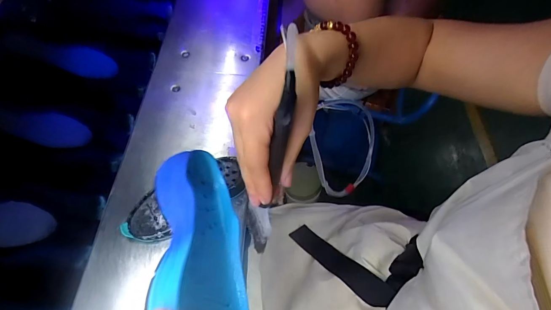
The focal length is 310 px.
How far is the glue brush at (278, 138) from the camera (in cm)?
24.4
